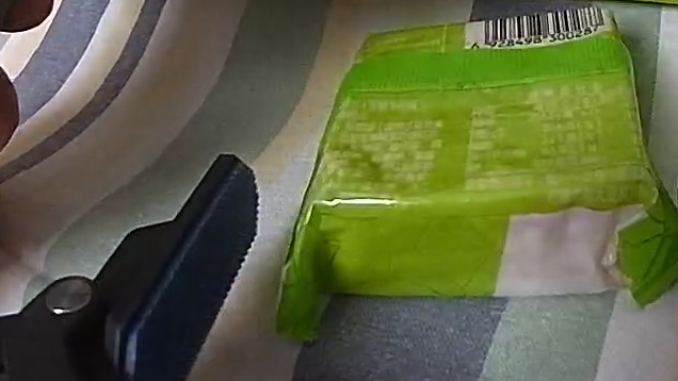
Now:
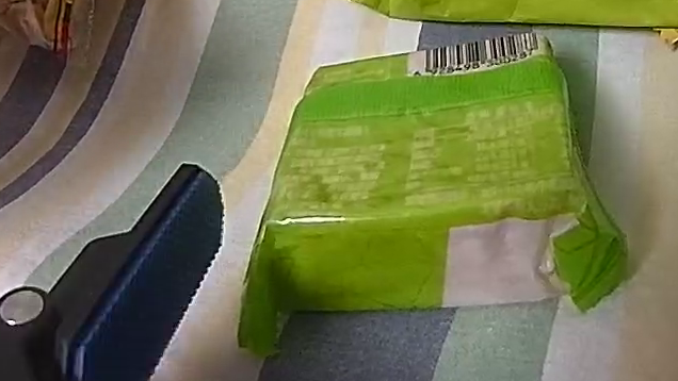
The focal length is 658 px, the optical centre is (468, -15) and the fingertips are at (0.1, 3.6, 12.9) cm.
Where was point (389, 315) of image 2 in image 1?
[437, 302]
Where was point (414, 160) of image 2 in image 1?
[474, 139]
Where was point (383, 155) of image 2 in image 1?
[439, 133]
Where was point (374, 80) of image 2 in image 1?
[429, 51]
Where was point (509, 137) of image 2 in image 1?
[575, 119]
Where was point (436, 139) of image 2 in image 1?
[497, 118]
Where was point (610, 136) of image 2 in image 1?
[669, 120]
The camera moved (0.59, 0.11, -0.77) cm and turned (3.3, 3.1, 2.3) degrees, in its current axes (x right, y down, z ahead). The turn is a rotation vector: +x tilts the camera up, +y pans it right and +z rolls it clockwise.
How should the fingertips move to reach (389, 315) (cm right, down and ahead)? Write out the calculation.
Match in image 1: (437, 302)
Lens distortion: too large to triangulate
Depth by eye ≈ 11.1 cm
Right of the camera ≈ -1.5 cm
Down from the camera ≈ 6.2 cm
Offset = (right, down, depth) - fingertips = (-1.5, 6.2, 11.1) - (0.1, 3.6, 12.9) = (-1.6, 2.6, -1.8) cm
Between the fingers? no
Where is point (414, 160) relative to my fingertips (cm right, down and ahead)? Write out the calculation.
Match in image 1: (474, 139)
Lens distortion: small
Without the rotation = (474, 139) rotated by (-3.3, -3.1, -2.3) degrees = (445, 180)
Parallax in x = 445 - 414 = 31 px
Pixels from centre = 445 - 468 = -23 px
Depth = (focal length * move right - pixels from centre * move ahead) / parallax = (658 * 0.59 - (-23) * (-0.77)) / 31 = (388.22 - 17.71) / 31 = 370.51 / 31 = 12.0 cm
Right of the camera = (x - centre x) * depth / focal length = (414 - 468) * 12.0 / 658 = -1.0 cm
Down from the camera = (y - centre y) * depth / focal length = (160 - (-15)) * 12.0 / 658 = 3.2 cm
Offset = (right, down, depth) - fingertips = (-1.0, 3.2, 12.0) - (0.1, 3.6, 12.9) = (-1.1, -0.4, -0.9) cm
Between the fingers? yes
